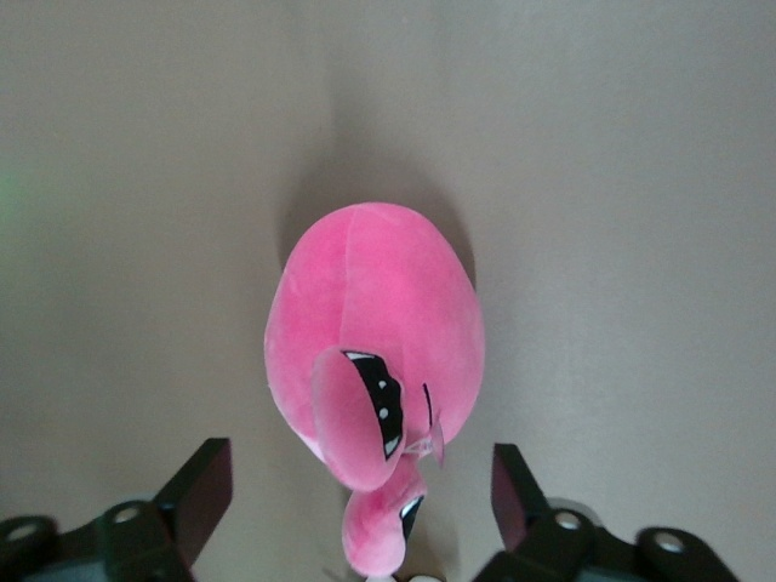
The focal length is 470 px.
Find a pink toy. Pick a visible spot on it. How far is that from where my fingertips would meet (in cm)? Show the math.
Where the fingertips would meet: pixel (362, 473), depth ≈ 16.4 cm
Pink toy: pixel (376, 336), depth ≈ 22.1 cm
Forward = object depth - fingertip depth = 22.1 - 16.4 = 5.7 cm
Right of the fingertips ≈ 0.3 cm
Down from the fingertips ≈ -4.3 cm
Distance = sqrt(forward^2 + right^2 + down^2) = sqrt(5.7^2 + 0.3^2 + (-4.3)^2) = 7.1 cm
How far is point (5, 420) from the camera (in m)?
0.533
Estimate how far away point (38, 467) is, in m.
0.556
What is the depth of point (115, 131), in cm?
36.2
